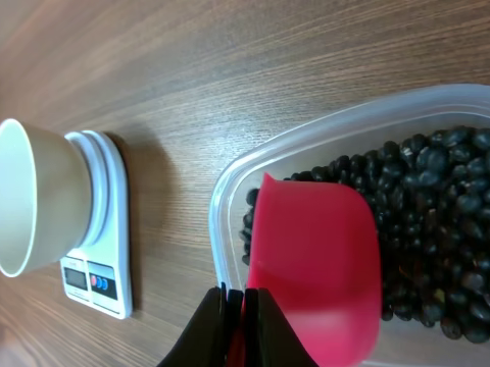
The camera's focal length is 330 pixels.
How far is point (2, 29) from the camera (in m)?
0.643
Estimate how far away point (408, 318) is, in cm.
16.6
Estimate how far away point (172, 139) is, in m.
0.333
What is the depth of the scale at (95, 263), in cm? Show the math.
Real span ≈ 21.5 cm
Edges: (90, 130), (96, 309)
Span in the image = √((96 − 90)² + (309 − 130)²) = 179 px
Distance = focal length × real span / span in the image = 330 × 21.5 / 179 = 39.6 cm
